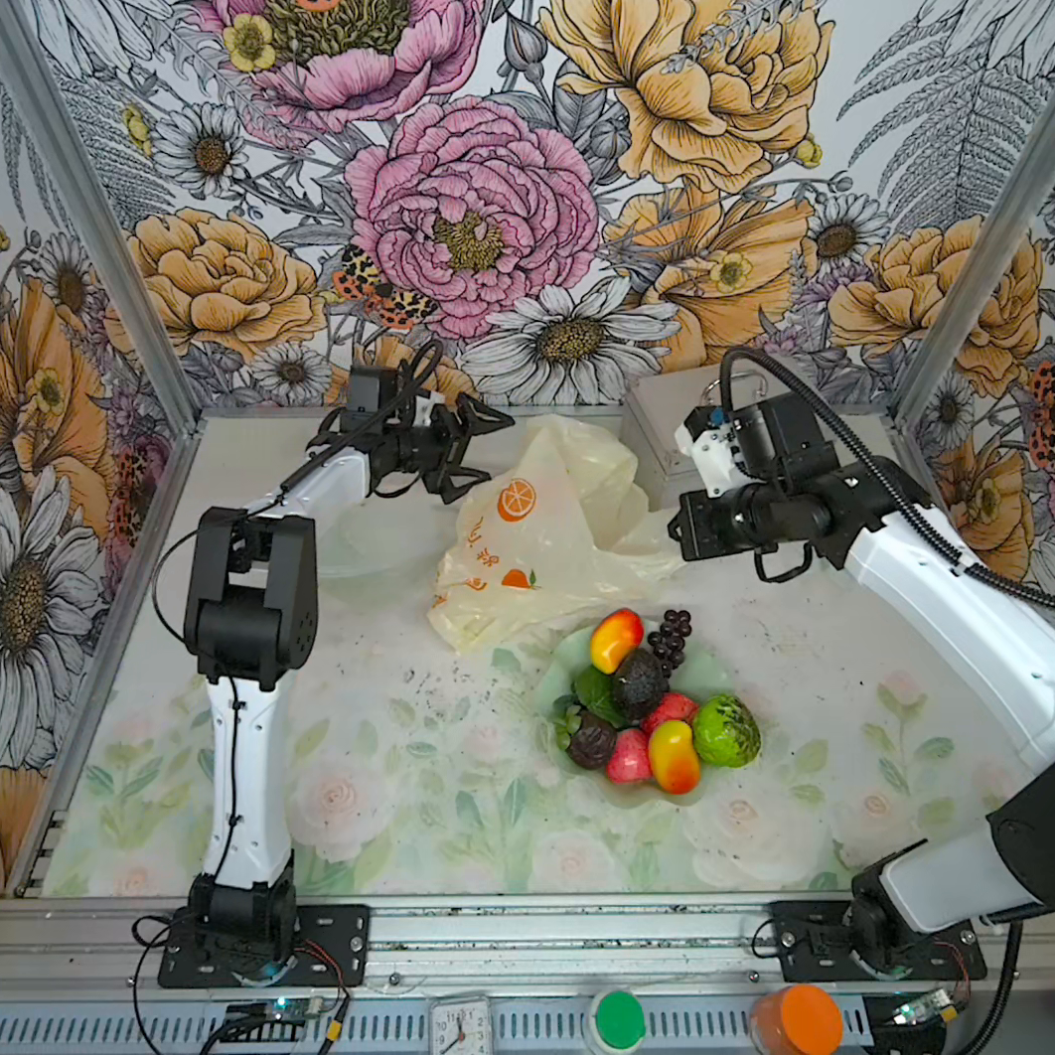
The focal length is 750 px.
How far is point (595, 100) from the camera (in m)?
0.92
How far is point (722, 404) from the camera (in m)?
0.72
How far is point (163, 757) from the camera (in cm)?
87.6
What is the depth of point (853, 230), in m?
1.05
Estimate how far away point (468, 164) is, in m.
0.97
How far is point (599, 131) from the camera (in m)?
0.94
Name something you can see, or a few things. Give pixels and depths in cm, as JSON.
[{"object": "dark avocado", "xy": [643, 678], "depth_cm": 83.0}, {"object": "dark purple grape bunch", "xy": [668, 642], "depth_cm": 90.5}, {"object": "green leaf fruit", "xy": [595, 689], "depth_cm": 86.4}, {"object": "pink red peach", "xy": [629, 762], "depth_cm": 81.5}, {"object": "dark brown mangosteen", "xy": [592, 744], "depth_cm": 80.8}]
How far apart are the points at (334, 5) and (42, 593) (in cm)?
75.9
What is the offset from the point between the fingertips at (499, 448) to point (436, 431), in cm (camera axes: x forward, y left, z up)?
-6.8, 7.6, 1.8
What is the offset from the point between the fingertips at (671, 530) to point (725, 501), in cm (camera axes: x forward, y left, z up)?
-11.6, -2.8, 3.6
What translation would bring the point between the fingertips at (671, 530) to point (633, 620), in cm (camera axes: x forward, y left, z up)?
7.7, 2.9, -11.2
